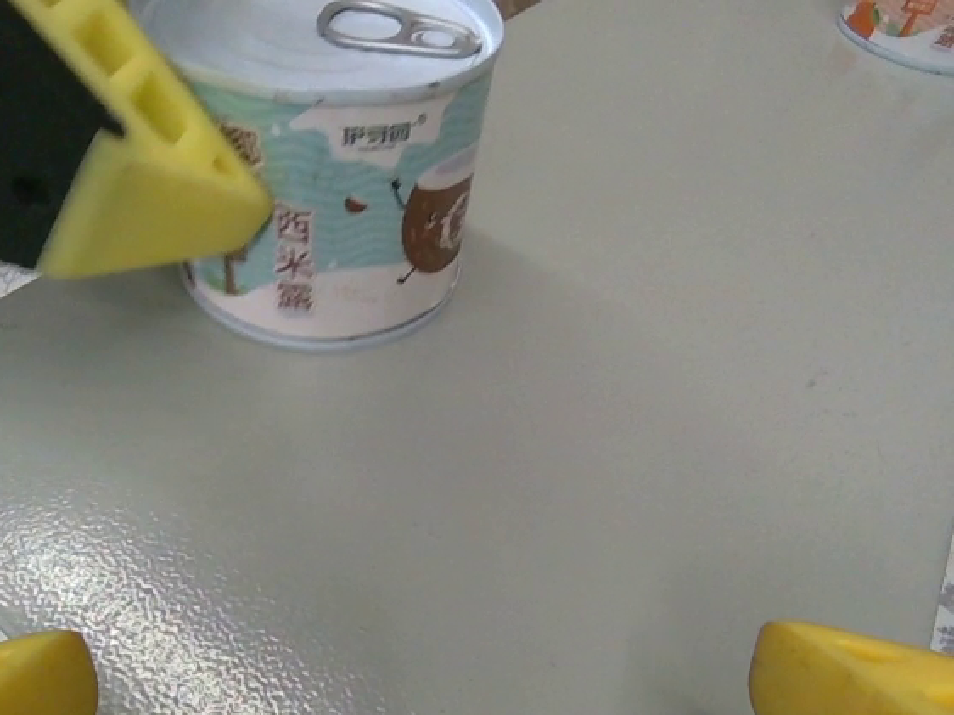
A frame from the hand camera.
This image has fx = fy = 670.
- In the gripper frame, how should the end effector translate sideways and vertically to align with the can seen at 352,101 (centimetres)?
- Aligning the claw with the can seen at 352,101 in gripper coordinates takes 1.2 centimetres to the left and 7.1 centimetres up.
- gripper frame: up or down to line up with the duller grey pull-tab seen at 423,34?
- In the gripper's own frame, pointing straight at the duller grey pull-tab seen at 423,34 requires the gripper to move up.
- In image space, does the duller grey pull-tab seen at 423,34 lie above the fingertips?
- Yes.
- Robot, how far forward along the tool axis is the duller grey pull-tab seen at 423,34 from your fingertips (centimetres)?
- The duller grey pull-tab seen at 423,34 is 8.0 centimetres ahead.
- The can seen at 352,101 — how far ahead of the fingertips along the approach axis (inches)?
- Close to 2.2 inches.
